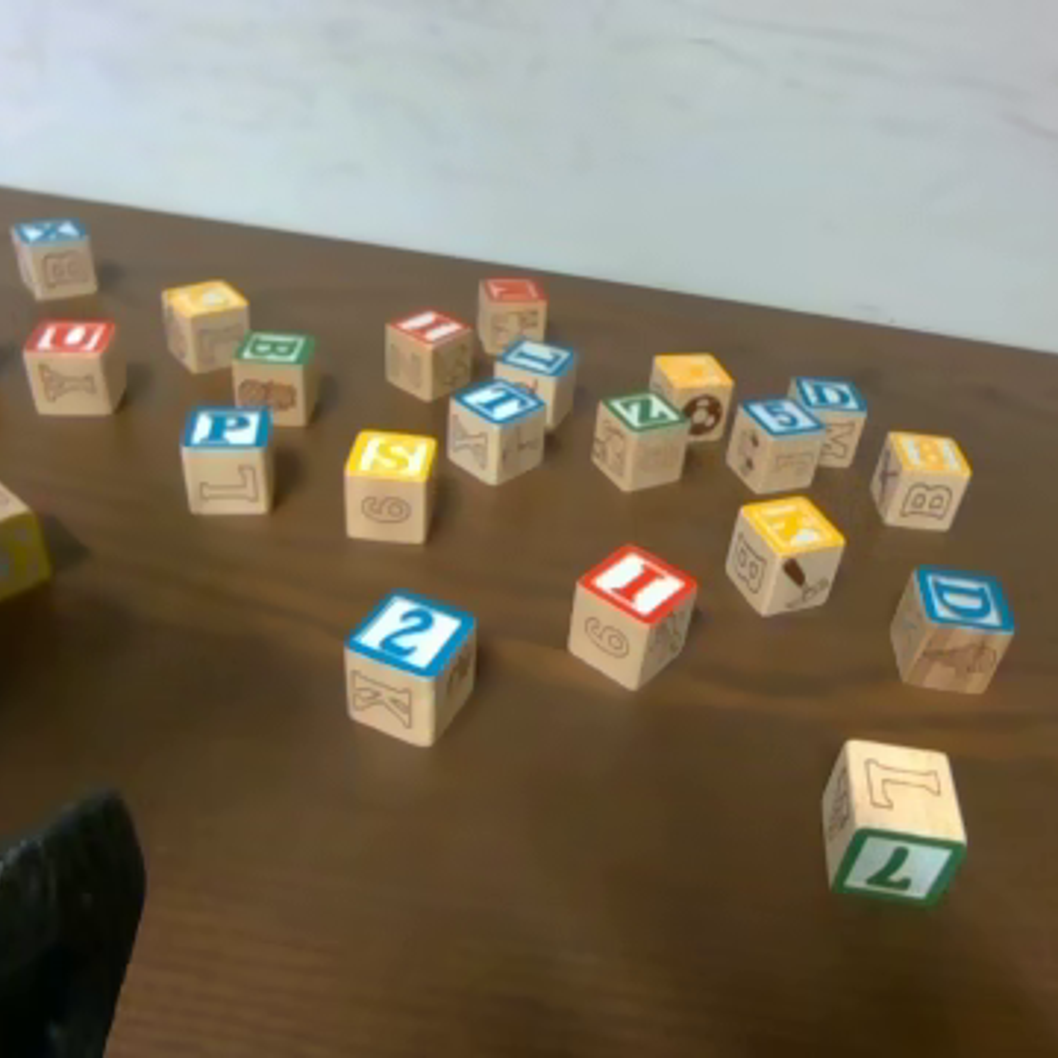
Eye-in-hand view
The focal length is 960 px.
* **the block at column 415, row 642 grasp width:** 3.9 centimeters
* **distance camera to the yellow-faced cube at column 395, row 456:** 35.4 centimeters
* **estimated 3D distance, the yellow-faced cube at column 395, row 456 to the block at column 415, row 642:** 9.8 centimeters
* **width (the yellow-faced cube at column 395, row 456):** 3.2 centimeters
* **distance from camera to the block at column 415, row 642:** 28.0 centimeters
